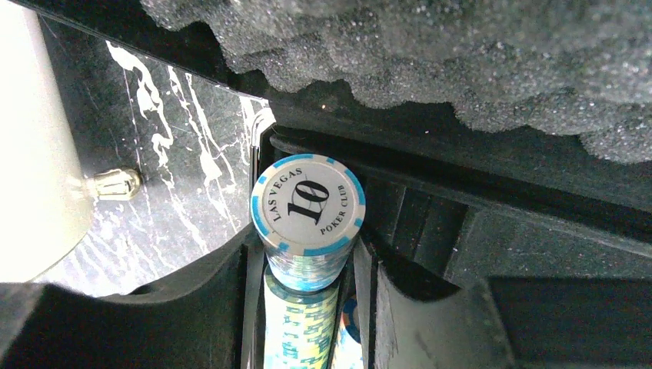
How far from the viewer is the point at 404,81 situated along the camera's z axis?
0.09 metres

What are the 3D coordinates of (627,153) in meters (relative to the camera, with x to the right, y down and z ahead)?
(0.080, -0.009, 0.088)

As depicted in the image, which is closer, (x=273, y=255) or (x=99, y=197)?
(x=273, y=255)

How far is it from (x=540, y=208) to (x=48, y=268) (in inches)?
9.12

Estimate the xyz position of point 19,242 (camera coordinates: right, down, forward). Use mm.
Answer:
(-150, 27, 161)

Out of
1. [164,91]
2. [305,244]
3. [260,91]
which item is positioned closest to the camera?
[305,244]

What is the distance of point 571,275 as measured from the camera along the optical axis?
0.14m

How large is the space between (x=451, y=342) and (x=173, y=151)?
0.716 ft

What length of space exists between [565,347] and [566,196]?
0.09m

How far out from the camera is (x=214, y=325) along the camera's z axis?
80 mm

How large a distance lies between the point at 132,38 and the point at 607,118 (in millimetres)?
118

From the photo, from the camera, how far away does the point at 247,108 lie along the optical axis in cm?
18.6

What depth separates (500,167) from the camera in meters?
0.11

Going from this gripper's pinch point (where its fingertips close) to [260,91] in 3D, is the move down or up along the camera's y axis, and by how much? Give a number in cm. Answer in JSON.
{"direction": "up", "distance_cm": 5.6}

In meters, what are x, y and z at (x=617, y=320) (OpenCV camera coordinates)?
(0.028, 0.013, 0.032)

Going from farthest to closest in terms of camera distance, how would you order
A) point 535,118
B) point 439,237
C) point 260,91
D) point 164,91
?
point 164,91, point 439,237, point 260,91, point 535,118

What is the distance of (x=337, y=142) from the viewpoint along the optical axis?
0.428 ft

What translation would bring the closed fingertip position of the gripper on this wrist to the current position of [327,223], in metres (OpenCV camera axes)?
(0.008, -0.006, -0.035)

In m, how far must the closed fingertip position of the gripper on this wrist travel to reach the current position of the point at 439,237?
0.06

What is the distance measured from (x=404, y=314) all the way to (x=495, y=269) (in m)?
0.11

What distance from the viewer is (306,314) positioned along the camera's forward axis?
0.528ft

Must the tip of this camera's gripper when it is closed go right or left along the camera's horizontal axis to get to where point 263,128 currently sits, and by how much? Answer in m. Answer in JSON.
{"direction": "left", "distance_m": 0.020}

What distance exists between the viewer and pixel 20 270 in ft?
0.53

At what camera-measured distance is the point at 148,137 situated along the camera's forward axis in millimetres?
229

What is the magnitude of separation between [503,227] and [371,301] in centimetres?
8.2

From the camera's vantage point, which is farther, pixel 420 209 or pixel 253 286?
pixel 420 209

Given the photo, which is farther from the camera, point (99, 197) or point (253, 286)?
point (99, 197)
